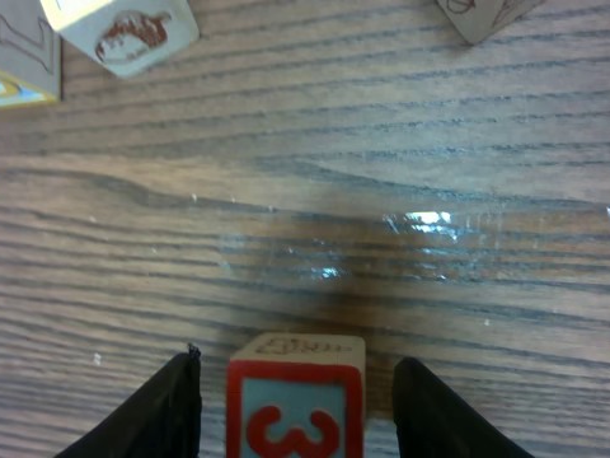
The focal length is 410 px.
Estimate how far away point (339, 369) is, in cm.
7.8
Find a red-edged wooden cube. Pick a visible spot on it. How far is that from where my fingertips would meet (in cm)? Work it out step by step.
Where the fingertips would meet: pixel (306, 378), depth ≈ 9.5 cm
Red-edged wooden cube: pixel (295, 375), depth ≈ 7.9 cm
Ahead = object depth − fingertip depth = 7.9 − 9.5 = -1.6 cm
Right of the fingertips ≈ -0.2 cm
Down from the fingertips ≈ -0.6 cm
Straight-line distance = √(ahead² + right² + down²) = √((-1.6)² + (-0.2)² + (-0.6)²) = 1.7 cm
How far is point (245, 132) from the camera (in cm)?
12.5
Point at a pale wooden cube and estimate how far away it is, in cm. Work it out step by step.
Location: (128, 32)
Opposite edges: (65, 38), (196, 38)
Apparent span = 196 − 65 = 131 px
Real span ≈ 3.7 cm
Distance from the camera = focal length × real span ÷ apparent span = 410 × 3.7 ÷ 131 = 11.6 cm
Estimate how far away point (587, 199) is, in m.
0.11
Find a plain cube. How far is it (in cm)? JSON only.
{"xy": [484, 24], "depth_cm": 10.8}
